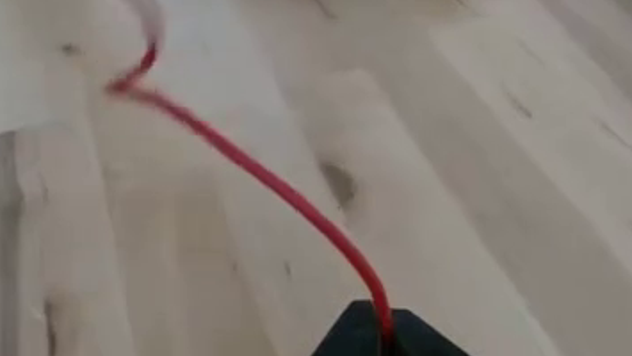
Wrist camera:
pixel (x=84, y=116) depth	27.5 cm
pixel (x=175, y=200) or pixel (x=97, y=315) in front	Pixel (x=97, y=315)
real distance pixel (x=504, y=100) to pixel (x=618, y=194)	7.0 cm
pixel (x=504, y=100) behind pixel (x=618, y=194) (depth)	4.4 cm
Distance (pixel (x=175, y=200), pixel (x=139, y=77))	8.9 cm
